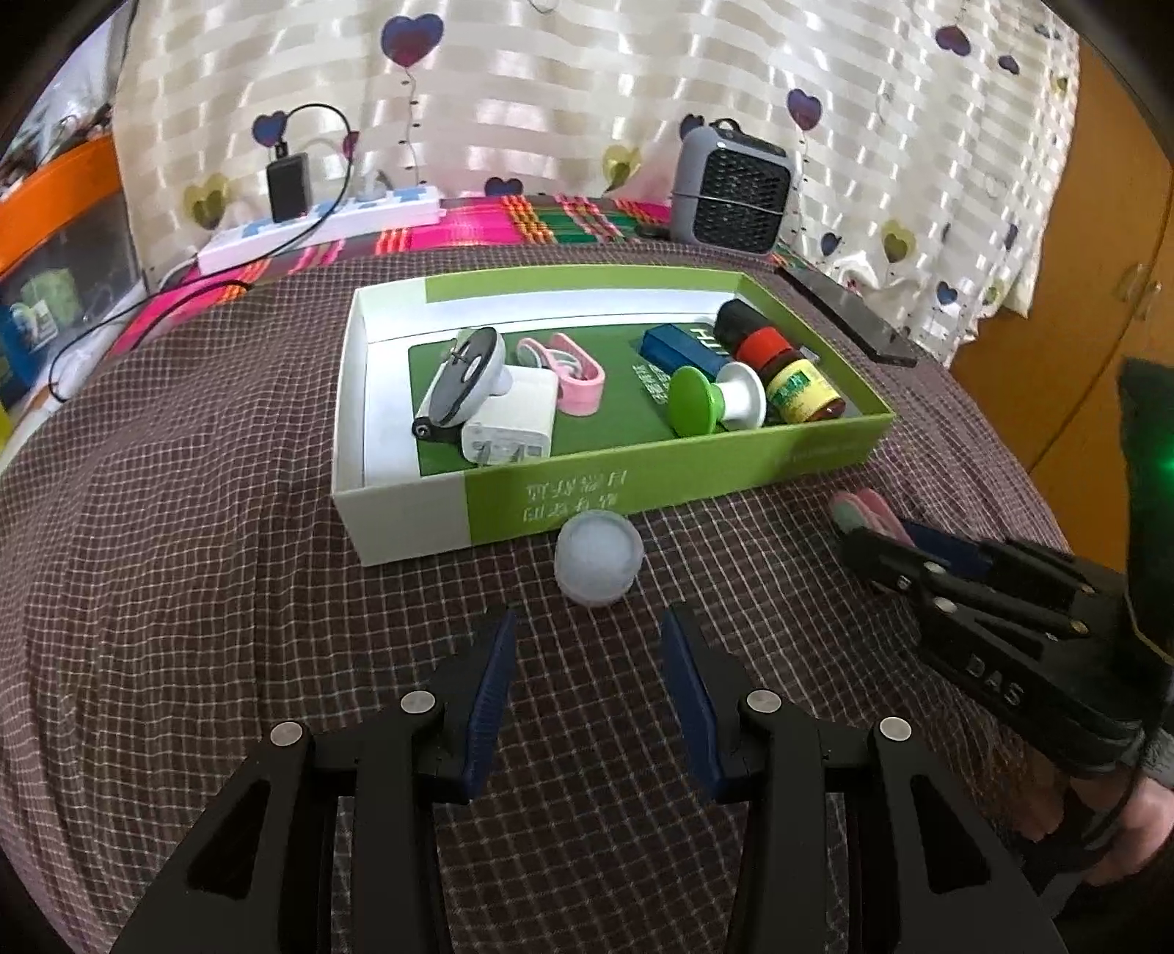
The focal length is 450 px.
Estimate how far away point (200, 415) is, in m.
0.17
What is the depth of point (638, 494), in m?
0.15
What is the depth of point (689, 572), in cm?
15.3
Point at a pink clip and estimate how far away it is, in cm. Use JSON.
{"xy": [577, 375], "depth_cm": 19.4}
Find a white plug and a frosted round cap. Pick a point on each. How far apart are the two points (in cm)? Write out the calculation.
White plug: at (511, 426), depth: about 15.6 cm
Frosted round cap: at (599, 558), depth: about 13.6 cm
Difference in the image plane: about 5.3 cm
Depth difference = 15.6 - 13.6 = 2.0 cm
Distance = sqrt(difference in the image plane^2 + depth difference^2) = sqrt(5.3^2 + 2.0^2) = 5.7 cm
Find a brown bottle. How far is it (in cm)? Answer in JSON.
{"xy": [800, 386], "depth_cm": 18.7}
